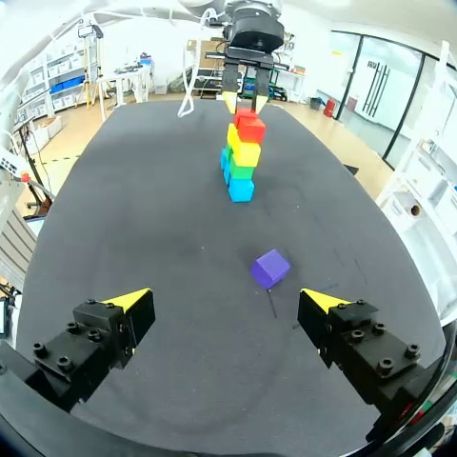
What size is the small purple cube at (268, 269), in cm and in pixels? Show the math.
Physical span: about 4.0 cm
Edges: (257, 281), (282, 256)
Apparent span = sqrt((282 - 257)^2 + (281 - 256)^2) = 35 px
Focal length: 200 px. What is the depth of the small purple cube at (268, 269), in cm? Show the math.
Distance = focal length * physical span / apparent span = 200 * 4.0 / 35 = 22.9 cm
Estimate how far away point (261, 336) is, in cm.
18.5
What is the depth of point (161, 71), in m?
2.958
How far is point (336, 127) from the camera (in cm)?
322.0
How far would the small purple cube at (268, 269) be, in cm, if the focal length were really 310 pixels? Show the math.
Distance = focal length * physical span / apparent span = 310 * 4.0 / 35 = 35.4 cm
